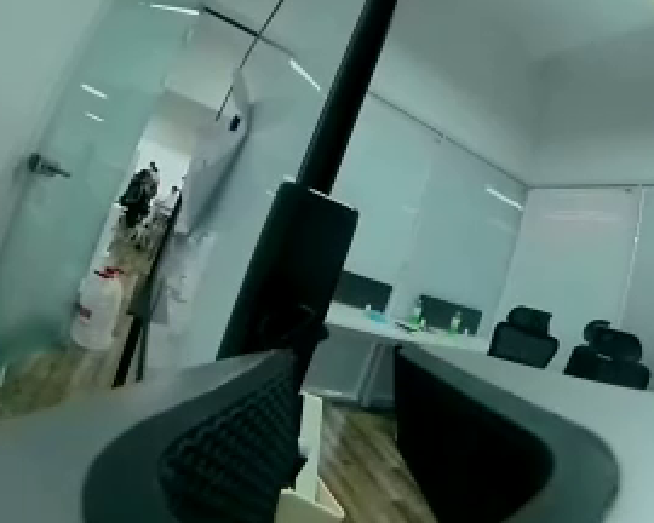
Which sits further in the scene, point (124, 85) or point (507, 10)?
point (507, 10)

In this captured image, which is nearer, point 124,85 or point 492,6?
point 124,85

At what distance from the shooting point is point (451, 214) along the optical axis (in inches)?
120.56

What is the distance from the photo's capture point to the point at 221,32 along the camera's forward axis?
2.105 m

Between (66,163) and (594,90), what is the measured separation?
4190 mm

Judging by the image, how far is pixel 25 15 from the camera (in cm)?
75.1

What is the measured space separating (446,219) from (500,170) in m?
0.799

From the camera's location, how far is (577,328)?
2717 millimetres

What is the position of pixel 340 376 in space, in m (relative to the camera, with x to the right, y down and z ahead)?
(0.100, 0.902, 2.889)

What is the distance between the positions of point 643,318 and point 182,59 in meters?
3.771

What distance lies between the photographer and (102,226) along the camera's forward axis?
2.142 metres

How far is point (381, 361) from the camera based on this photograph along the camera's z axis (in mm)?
2970

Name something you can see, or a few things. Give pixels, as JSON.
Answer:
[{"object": "black block", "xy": [289, 267]}]

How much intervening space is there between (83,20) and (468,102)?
9.822 ft

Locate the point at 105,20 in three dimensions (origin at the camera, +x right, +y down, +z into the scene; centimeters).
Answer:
(-95.6, -96.0, 117.6)

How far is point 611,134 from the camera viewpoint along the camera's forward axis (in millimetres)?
2610

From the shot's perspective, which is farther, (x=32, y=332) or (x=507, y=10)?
(x=507, y=10)

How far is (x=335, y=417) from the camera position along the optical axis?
8.578 feet
